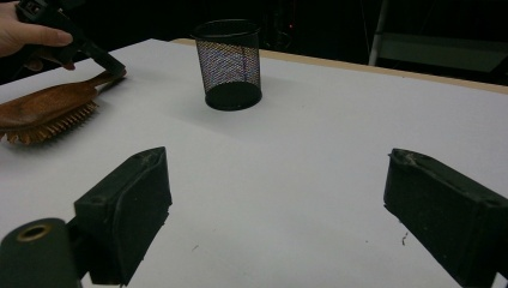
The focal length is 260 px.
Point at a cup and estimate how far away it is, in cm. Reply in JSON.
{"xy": [227, 37], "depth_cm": 29.3}
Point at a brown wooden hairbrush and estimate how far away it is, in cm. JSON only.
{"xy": [43, 113], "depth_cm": 28.5}
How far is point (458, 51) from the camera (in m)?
1.22
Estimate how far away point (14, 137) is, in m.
0.28
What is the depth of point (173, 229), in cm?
20.6
